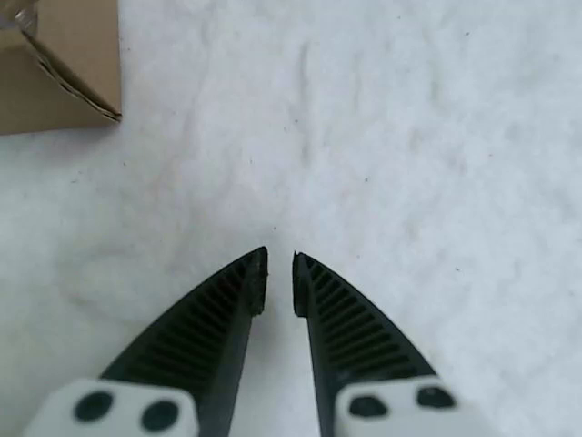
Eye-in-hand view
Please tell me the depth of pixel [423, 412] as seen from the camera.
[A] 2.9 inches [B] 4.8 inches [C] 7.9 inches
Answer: [A] 2.9 inches
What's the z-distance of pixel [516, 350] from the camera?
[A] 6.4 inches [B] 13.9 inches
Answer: [A] 6.4 inches
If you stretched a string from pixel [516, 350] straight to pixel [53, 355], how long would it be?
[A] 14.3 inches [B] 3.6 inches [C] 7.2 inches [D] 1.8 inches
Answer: [C] 7.2 inches
